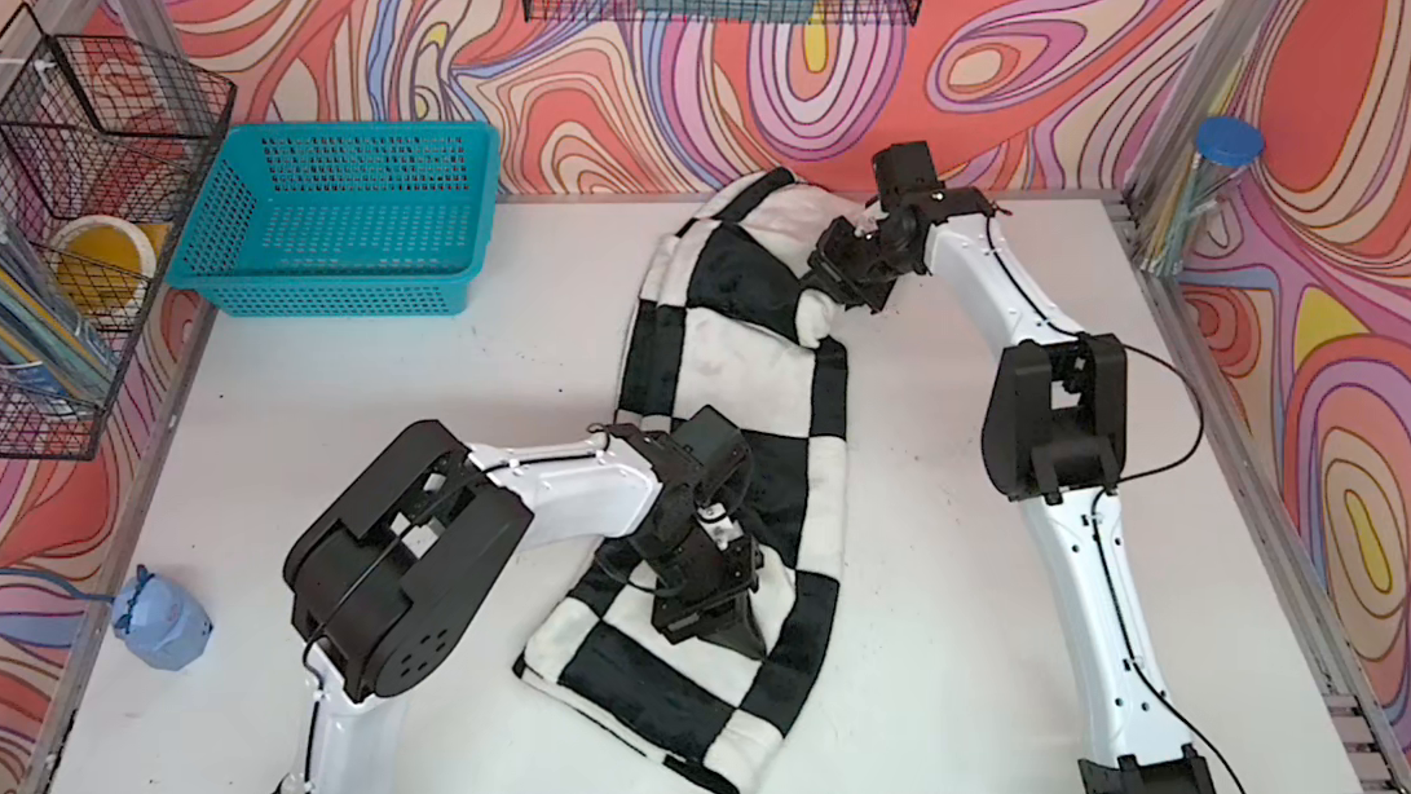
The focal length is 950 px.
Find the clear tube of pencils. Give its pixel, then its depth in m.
(1225, 146), 1.020 m
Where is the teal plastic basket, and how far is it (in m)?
(292, 221), 1.202 m
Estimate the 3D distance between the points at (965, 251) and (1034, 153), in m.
0.472
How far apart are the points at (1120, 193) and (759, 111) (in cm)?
50.4
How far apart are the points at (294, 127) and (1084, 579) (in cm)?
98.5
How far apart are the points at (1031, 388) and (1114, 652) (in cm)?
19.8
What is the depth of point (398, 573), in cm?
51.8
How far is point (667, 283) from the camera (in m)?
1.106
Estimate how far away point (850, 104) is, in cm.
116.5
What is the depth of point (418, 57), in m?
1.107
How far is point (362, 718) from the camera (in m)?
0.534
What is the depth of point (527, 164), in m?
1.224
